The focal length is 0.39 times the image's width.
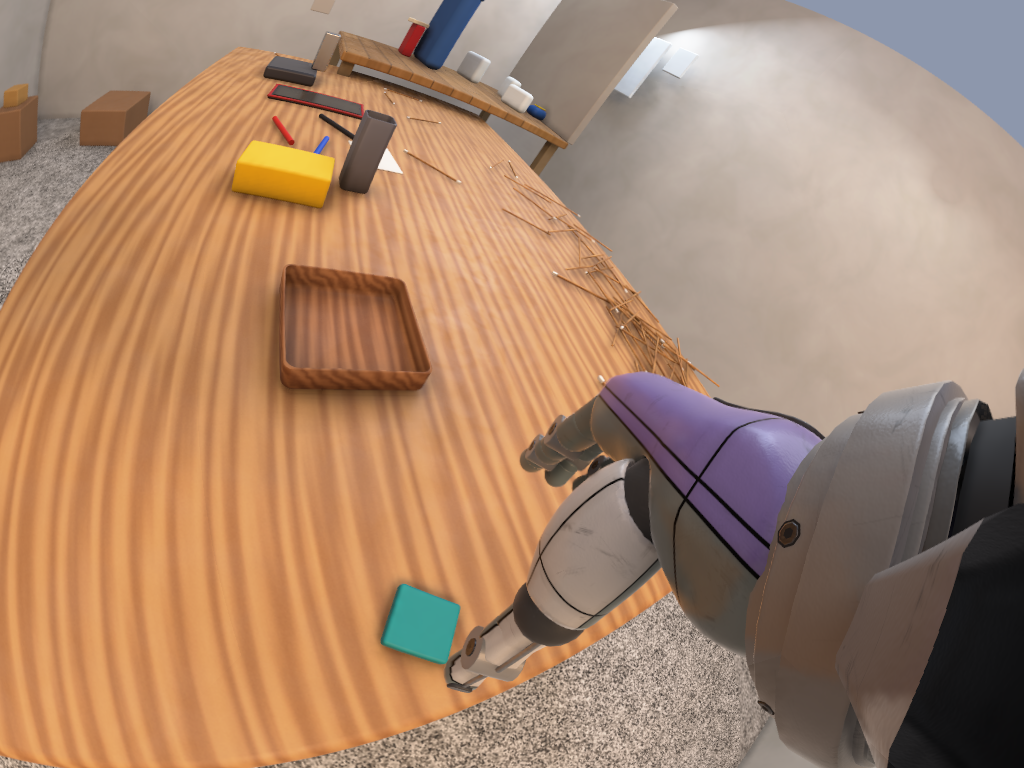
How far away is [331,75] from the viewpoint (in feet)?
3.313

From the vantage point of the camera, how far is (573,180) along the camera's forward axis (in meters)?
2.712

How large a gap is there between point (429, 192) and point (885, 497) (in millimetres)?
797

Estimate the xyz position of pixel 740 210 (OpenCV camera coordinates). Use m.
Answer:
(1.214, -0.922, 1.753)

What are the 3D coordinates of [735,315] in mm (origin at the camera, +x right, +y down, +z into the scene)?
(1147, -352, 1818)

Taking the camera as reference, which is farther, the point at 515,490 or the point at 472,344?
the point at 472,344

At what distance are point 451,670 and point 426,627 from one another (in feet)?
0.449

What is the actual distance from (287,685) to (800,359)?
205.6 centimetres

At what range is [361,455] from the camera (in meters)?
0.309

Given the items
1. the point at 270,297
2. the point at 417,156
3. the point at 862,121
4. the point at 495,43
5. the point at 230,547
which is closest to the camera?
the point at 230,547

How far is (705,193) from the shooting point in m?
1.908

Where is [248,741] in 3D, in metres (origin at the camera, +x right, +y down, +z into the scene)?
(-0.156, 0.211, 0.131)

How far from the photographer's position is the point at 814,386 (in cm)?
149.0

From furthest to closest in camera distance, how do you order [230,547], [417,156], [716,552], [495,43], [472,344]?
[495,43] → [417,156] → [472,344] → [230,547] → [716,552]

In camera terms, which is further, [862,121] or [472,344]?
[862,121]

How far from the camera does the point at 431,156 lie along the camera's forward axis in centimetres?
85.0

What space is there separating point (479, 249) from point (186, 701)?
0.679 metres

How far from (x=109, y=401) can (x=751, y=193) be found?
7.873ft

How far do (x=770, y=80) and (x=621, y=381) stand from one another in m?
2.607

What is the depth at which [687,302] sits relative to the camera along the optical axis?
2.041 metres

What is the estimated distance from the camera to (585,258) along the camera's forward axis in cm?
90.4

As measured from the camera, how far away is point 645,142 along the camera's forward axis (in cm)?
219.7

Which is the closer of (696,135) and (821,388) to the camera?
(821,388)
